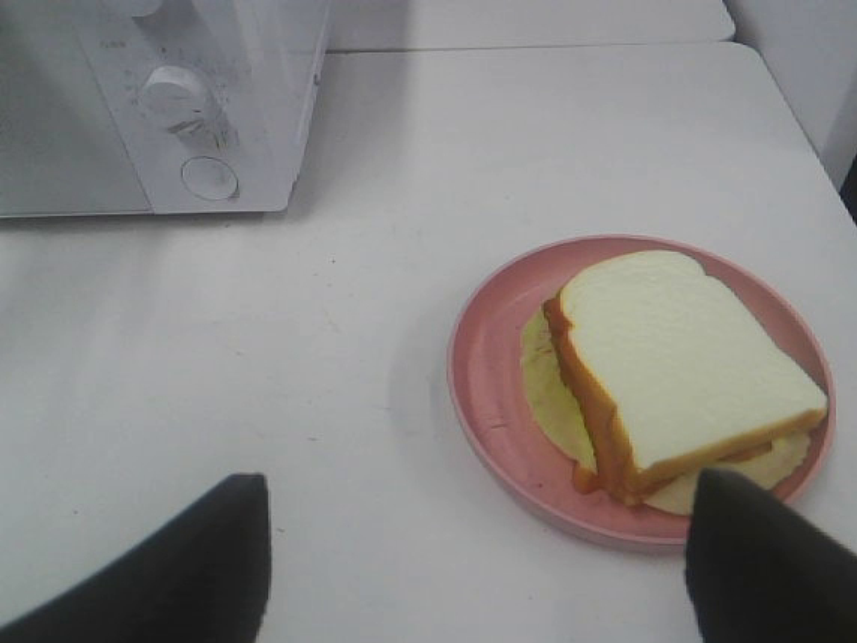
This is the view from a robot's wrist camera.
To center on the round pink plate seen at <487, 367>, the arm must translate right.
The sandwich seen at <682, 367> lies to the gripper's right.
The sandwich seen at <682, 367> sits three hundred eighty-eight millimetres from the camera.
